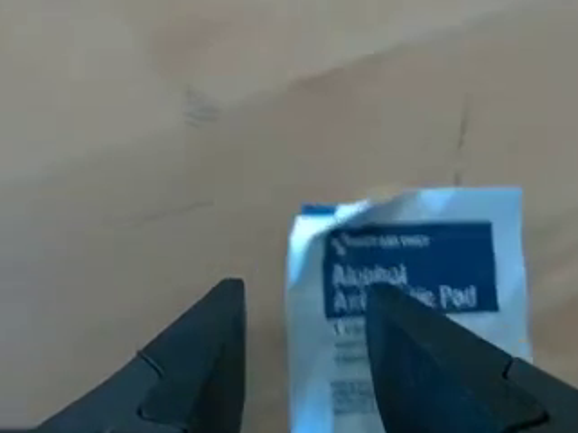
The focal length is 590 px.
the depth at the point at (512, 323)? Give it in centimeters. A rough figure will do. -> 12 cm
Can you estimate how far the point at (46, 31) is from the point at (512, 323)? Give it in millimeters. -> 111 mm
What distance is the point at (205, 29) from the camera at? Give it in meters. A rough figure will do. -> 0.12 m
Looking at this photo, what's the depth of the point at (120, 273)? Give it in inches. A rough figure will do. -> 4 in
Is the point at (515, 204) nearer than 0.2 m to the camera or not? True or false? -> true
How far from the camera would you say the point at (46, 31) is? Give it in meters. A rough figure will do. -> 0.11 m
